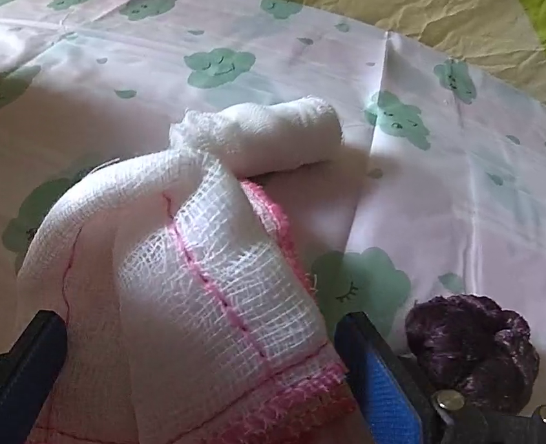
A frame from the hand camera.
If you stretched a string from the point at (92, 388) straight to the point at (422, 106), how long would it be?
26.1 cm
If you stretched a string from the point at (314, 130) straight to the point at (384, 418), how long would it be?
12.9 cm
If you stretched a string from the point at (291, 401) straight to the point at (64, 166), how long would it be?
15.1 cm
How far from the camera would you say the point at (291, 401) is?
8.6 cm
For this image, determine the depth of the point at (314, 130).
17.8 cm
